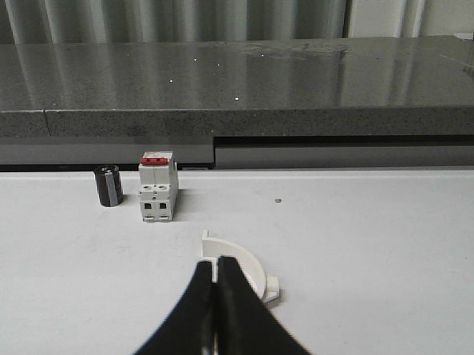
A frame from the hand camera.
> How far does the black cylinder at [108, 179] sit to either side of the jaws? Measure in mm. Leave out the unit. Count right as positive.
-137
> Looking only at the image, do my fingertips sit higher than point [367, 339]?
yes
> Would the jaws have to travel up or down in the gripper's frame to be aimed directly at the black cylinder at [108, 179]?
down
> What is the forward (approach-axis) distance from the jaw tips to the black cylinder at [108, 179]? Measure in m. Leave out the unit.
0.351
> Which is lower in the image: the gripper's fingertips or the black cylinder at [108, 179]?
the gripper's fingertips
